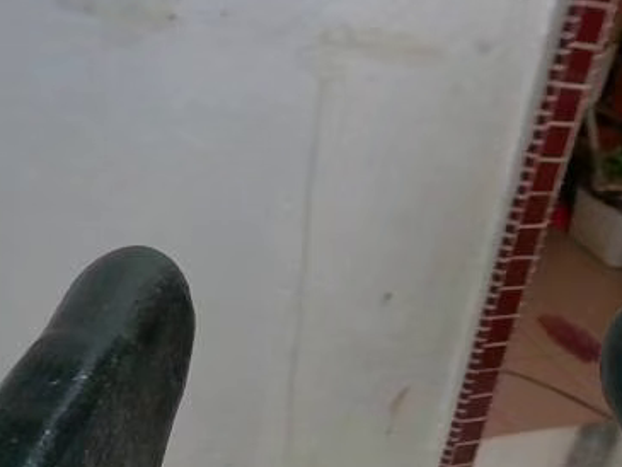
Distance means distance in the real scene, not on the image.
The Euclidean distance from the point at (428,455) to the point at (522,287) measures 33.5 centimeters.
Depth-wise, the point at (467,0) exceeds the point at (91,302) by 74.6 centimeters.
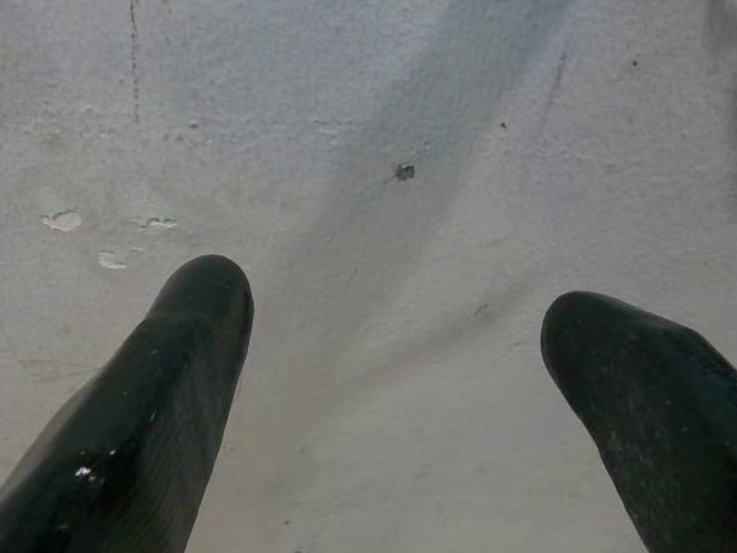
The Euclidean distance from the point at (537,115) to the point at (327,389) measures 17.2 centimeters.
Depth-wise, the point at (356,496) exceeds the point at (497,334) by 7.7 centimeters.
